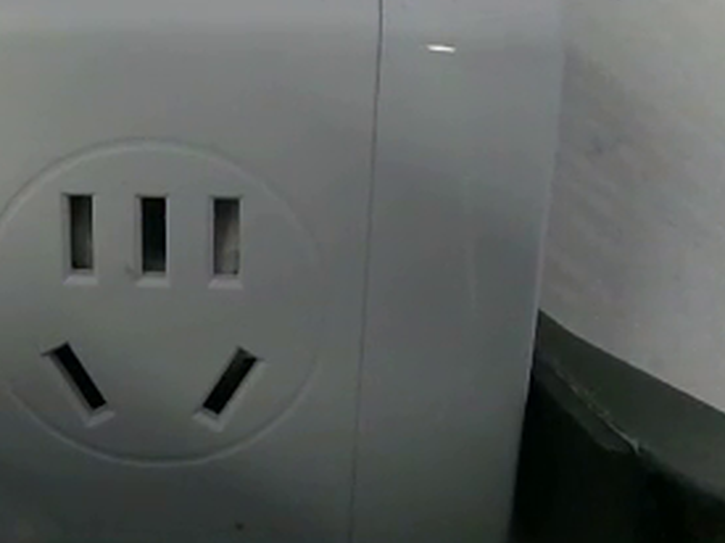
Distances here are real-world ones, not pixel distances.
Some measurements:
Judging from the image, how far is point (417,19) from point (404,293)?
24 mm
How far back from the lens is point (373,481)?
99 mm
Tell me the distance from the viewpoint to point (404,293).
93 mm
Please report the distance between the lens and point (462,517).
103 mm
